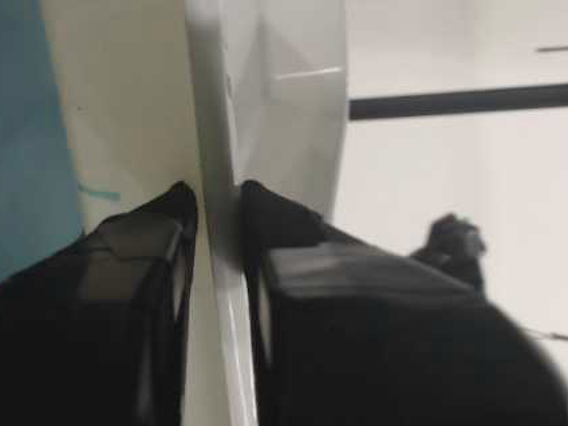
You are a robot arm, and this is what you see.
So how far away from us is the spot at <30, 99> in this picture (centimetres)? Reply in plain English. The depth is 68 centimetres.
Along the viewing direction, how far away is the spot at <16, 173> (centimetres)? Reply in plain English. It's roughly 66 centimetres from the lens.
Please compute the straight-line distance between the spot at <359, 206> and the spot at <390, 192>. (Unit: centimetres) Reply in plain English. Looks like 7 centimetres.
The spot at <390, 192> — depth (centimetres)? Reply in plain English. About 156 centimetres from the camera.
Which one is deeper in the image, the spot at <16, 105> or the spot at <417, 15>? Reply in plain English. It's the spot at <417, 15>.
